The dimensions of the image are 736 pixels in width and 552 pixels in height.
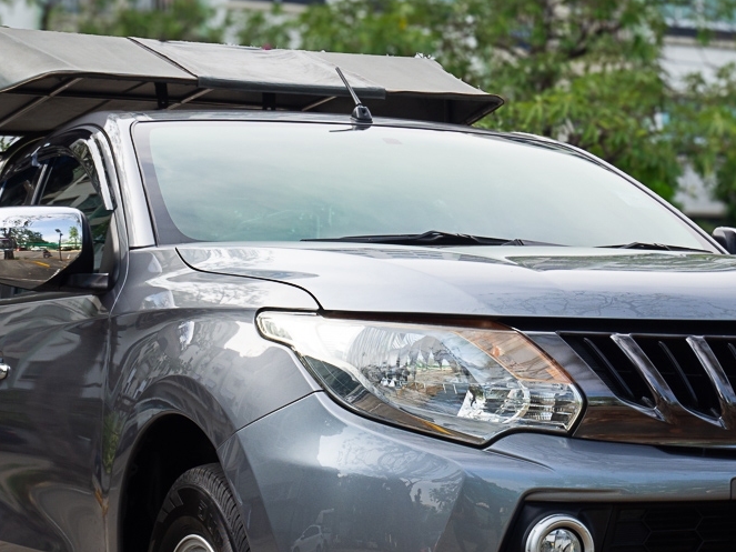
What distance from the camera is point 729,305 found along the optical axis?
3.84m

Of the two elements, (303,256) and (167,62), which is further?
(167,62)

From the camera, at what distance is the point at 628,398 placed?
370 centimetres

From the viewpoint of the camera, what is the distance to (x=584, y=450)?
365 cm

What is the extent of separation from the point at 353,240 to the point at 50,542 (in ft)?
4.25

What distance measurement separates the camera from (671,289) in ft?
12.7

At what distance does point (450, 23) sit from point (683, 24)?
19831 millimetres

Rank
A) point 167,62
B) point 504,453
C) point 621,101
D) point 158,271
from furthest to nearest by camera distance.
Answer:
point 621,101 → point 167,62 → point 158,271 → point 504,453

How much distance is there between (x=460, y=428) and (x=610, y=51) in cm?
1733

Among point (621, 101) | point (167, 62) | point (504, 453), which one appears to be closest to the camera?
point (504, 453)

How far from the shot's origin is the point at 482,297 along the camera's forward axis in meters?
3.82

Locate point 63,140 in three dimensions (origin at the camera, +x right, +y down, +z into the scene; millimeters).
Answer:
(-946, -420, 5735)

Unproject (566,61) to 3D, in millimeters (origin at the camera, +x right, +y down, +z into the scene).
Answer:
(2208, -2376, 20247)

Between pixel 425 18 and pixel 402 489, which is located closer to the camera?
pixel 402 489

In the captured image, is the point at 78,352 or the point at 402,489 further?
the point at 78,352

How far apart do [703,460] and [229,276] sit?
1.24m

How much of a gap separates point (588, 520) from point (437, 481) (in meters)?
0.32

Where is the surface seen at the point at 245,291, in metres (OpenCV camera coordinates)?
(-0.28, 0.04, 4.16)

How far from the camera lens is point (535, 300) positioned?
12.5ft

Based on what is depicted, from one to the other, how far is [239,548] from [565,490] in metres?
0.79

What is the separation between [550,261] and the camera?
4127 millimetres

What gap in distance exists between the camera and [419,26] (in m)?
21.2

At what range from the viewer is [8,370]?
213 inches
